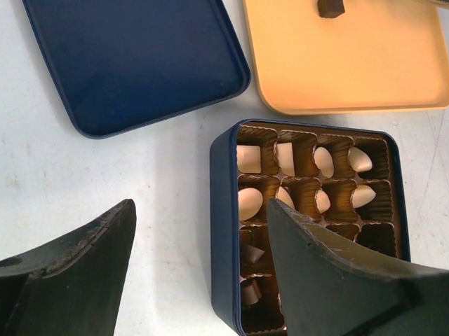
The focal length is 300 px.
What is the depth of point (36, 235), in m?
0.246
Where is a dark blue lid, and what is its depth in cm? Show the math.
Position in the image: (144, 57)
Opposite edges: (50, 73), (228, 18)
Size in the image = sqrt((228 - 50)^2 + (73 - 18)^2) = 186 px
Actual size: about 19.2 cm
Distance = focal length * actual size / size in the image = 300 * 19.2 / 186 = 31.0 cm
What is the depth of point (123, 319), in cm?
25.7
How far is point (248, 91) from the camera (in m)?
0.328
